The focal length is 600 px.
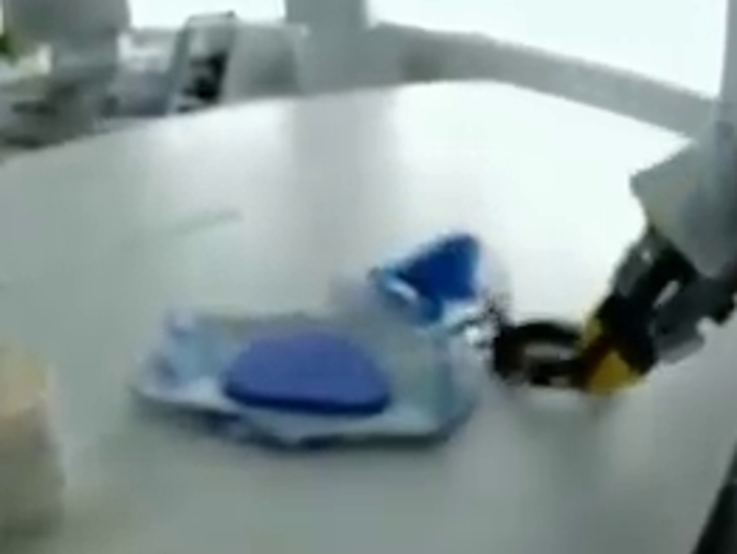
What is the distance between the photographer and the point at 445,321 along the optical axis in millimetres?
475

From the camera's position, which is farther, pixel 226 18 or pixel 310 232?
pixel 226 18

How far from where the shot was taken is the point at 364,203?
0.737 m

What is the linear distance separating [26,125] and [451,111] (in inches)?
92.32

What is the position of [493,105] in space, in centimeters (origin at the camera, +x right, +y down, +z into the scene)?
(36.3, -48.2, 160.8)

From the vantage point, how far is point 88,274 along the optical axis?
1.734 ft

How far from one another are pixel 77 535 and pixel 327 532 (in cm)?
13.1

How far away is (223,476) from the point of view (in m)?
0.309

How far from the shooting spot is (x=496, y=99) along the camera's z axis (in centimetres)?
170.7

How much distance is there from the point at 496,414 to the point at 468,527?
10.3 cm

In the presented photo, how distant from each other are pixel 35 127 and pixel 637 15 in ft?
9.334

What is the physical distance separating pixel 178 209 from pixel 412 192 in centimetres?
30.4

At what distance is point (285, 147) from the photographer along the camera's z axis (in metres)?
0.987

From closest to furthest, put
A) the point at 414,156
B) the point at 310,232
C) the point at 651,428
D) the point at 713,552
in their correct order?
the point at 713,552 < the point at 651,428 < the point at 310,232 < the point at 414,156

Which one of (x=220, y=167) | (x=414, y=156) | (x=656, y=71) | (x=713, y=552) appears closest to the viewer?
(x=713, y=552)

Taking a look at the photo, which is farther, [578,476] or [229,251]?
[229,251]

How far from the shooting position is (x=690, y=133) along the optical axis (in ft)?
6.885

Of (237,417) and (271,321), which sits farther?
(271,321)

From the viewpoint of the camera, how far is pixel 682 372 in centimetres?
45.1

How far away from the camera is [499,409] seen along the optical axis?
1.274ft

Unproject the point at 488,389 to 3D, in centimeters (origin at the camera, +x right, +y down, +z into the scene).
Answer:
(8.5, 7.5, 40.7)

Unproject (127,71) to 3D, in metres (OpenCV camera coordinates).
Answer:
(-1.093, -1.042, 2.627)

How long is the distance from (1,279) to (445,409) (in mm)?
442
